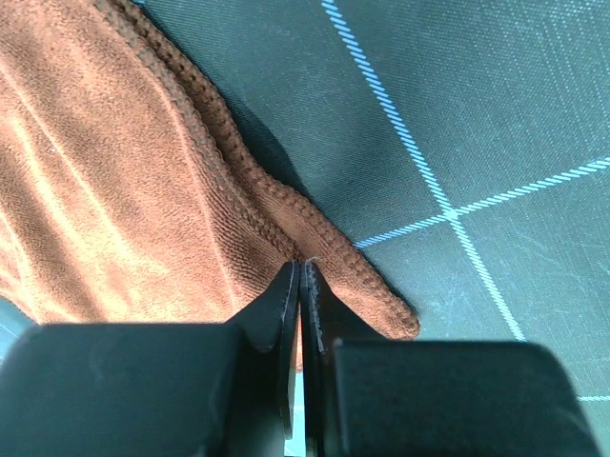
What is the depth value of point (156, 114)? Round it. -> about 0.13 meters
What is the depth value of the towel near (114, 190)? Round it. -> about 0.16 meters
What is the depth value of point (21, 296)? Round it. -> about 0.27 meters
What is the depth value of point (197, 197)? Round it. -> about 0.15 meters
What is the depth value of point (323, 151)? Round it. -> about 0.13 meters
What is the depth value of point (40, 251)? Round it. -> about 0.20 meters
